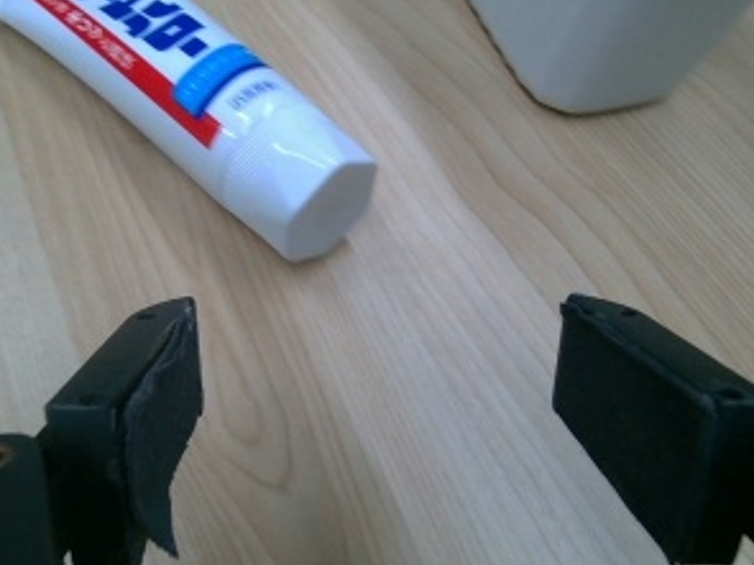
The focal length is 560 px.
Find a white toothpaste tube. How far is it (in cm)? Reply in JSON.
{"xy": [210, 103], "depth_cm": 15.1}
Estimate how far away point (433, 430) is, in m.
0.15
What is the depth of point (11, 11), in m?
0.19
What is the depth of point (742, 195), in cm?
20.4
